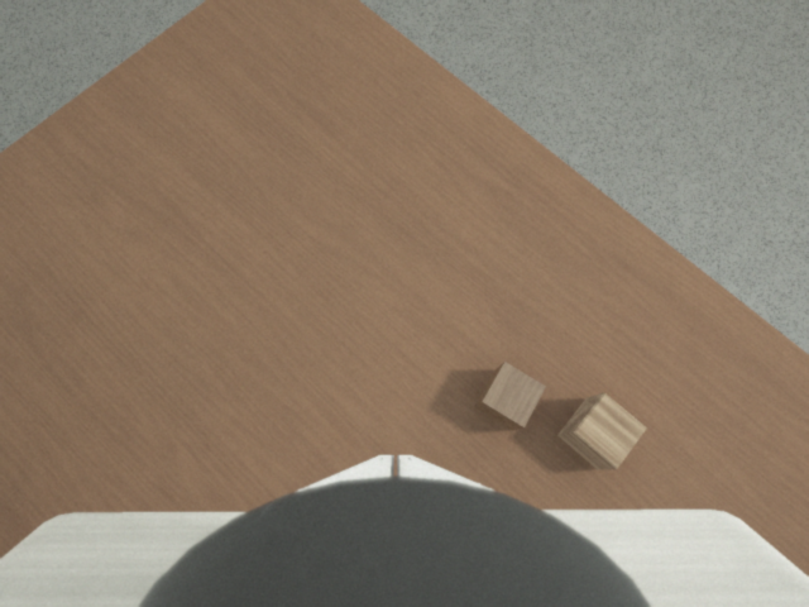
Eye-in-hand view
Tell me the along-axis distance from the gripper's tips to the cube located at [510, 396]. Measure in cm. Format: JSON
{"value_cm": 22.3}
Tell me the along-axis distance from the gripper's tips to point [697, 397]. Measure in cm. Format: JSON
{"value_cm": 25.9}
Tell me the along-axis distance from the gripper's tips to the cube located at [602, 431]. Measure in cm. Format: JSON
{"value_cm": 21.1}
Tell me the along-axis distance from the gripper's tips to point [389, 292]. Measure in cm. Format: JSON
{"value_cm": 28.5}
Tell me the along-axis distance from the gripper's tips to point [426, 166]. Measure in cm. Format: JSON
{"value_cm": 33.3}
In order to align with the cube located at [602, 431], should the arm translate left or right? Format: JSON
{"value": "right"}
Which direction along the image's vertical axis must the gripper shift to point at point [426, 166]? Format: JSON
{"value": "up"}
